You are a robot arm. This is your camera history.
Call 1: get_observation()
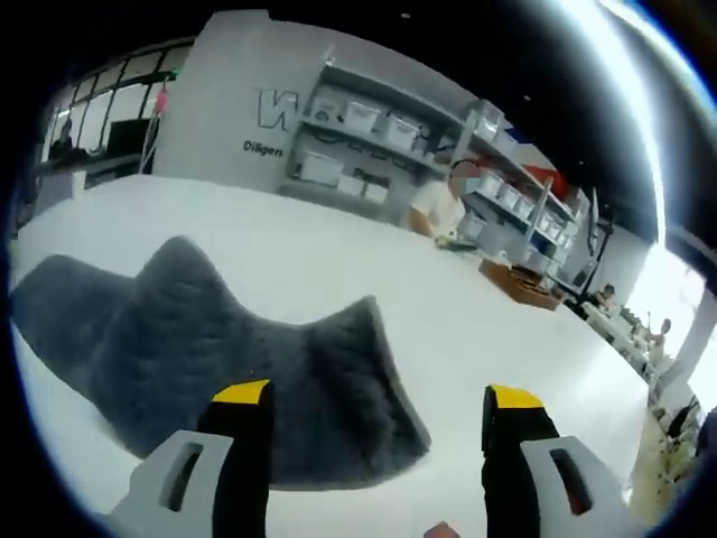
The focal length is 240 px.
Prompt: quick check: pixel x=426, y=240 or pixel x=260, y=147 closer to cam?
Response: pixel x=426, y=240

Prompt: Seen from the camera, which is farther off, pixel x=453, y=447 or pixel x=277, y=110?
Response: pixel x=277, y=110

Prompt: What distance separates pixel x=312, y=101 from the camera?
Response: about 1.63 meters

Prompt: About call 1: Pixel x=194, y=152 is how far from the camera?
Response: about 1.82 meters

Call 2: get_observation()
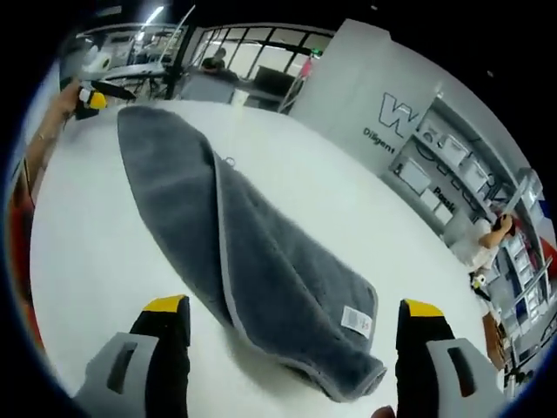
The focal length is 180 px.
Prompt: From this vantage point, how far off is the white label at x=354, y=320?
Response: about 0.19 meters

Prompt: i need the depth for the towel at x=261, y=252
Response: about 0.19 meters

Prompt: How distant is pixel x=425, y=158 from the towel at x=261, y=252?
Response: about 2.68 meters

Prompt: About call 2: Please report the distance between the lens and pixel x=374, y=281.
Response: about 0.27 meters

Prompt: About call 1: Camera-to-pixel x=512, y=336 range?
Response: about 0.44 meters

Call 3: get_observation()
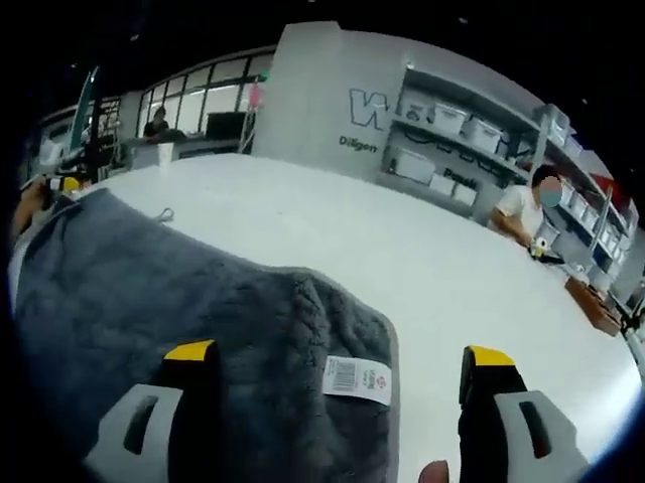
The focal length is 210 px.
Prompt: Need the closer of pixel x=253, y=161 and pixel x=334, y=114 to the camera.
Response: pixel x=253, y=161

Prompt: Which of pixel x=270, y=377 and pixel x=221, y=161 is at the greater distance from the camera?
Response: pixel x=221, y=161

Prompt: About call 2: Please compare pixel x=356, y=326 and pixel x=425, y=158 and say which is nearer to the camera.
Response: pixel x=356, y=326

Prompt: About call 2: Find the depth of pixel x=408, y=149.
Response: about 2.00 meters

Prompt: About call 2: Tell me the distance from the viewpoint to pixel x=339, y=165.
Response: about 0.68 meters

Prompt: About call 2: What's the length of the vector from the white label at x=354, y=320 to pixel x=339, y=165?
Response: about 0.60 meters

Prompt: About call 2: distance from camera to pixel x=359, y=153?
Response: about 2.44 meters

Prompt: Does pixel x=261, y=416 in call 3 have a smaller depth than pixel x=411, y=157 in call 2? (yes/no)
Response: yes

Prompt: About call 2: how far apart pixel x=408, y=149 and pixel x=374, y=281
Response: about 2.51 meters

